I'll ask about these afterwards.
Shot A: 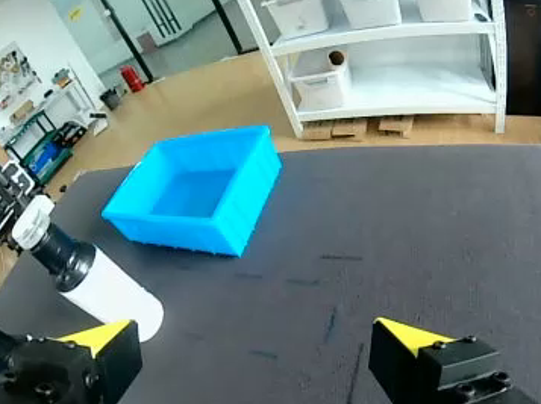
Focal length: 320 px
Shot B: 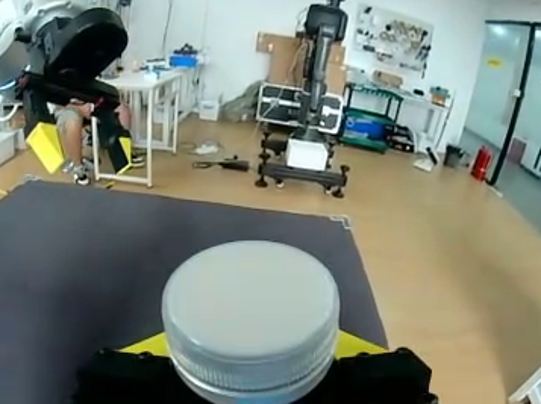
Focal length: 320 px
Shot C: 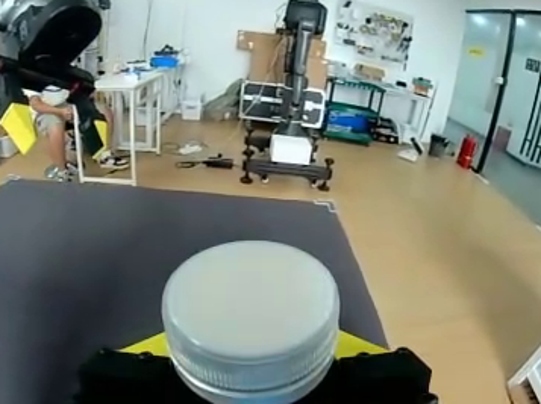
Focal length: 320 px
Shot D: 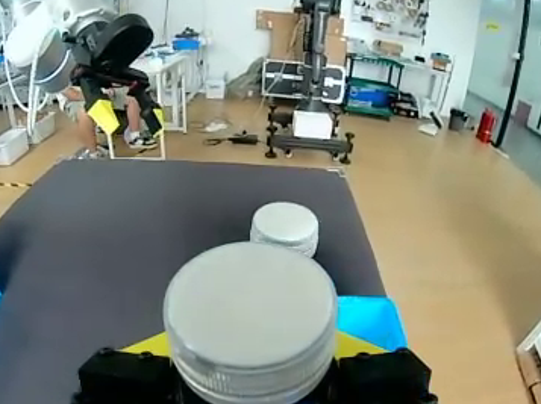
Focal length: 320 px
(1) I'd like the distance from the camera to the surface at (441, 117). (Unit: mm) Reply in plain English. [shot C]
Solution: That's 4163 millimeters.
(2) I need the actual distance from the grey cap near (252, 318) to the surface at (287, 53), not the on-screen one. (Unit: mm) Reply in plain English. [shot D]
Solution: Close to 4034 millimeters.
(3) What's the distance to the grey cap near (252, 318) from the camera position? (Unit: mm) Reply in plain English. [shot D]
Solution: Around 61 millimeters.
